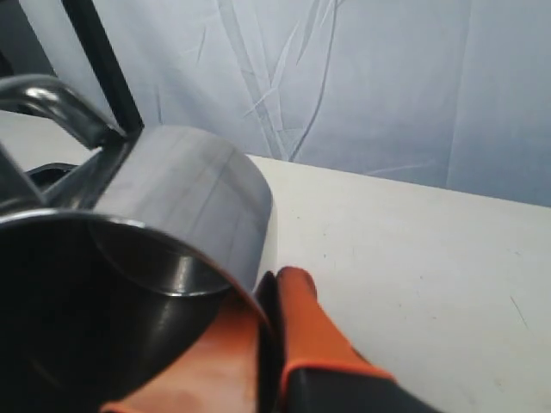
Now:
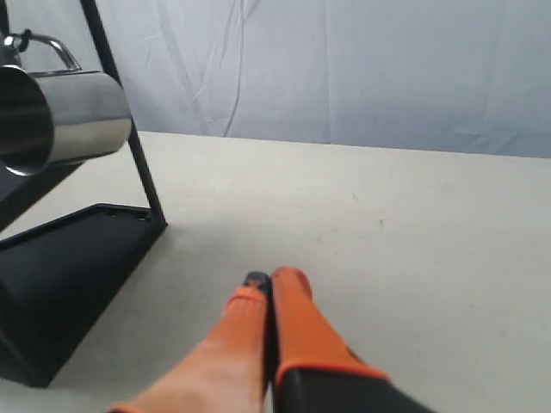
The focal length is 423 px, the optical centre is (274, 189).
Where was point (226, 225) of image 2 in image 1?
hidden
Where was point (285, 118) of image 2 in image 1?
[383, 137]
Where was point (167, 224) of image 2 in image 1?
hidden
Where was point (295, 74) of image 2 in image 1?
[408, 82]
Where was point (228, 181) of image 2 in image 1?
[311, 247]
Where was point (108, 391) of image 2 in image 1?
out of view
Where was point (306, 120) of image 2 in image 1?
[415, 142]
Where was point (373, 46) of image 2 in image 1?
[547, 51]
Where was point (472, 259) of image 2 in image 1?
out of view
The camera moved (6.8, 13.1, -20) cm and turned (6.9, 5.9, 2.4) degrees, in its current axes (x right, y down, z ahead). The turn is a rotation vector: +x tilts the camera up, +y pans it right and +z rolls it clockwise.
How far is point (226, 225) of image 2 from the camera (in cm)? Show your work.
Same point in image 1: hidden, so can't triangulate
Depth: about 56.4 cm
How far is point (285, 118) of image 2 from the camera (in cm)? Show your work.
Same point in image 1: (383, 137)
Lens distortion: small
Corrected for the turn = (383, 137) rotated by (-6.9, -5.9, -2.4) degrees = (336, 185)
Shift in y = 185 - 118 = 67 px
Pixels from centre = 185 - 189 = -4 px
Depth = (focal length * move down - pixels from centre * move ahead) / shift = (423 * 13.1 - (-4) * (-20)) / 67 = (5541.3 - 80) / 67 = 5461.3 / 67 = 81.5 cm
